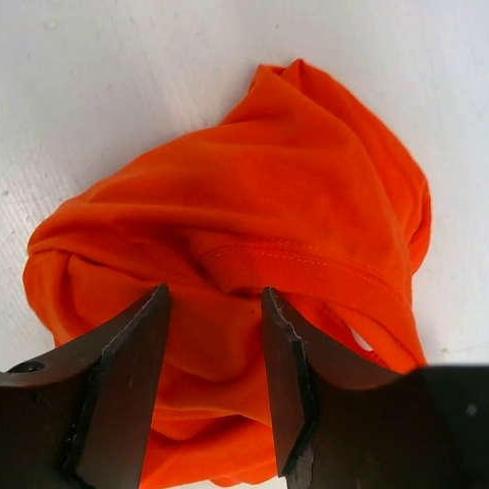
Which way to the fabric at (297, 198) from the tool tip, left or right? right
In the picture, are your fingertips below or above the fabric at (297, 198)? below
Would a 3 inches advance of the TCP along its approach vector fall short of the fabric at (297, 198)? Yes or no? no
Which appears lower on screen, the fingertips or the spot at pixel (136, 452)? the spot at pixel (136, 452)
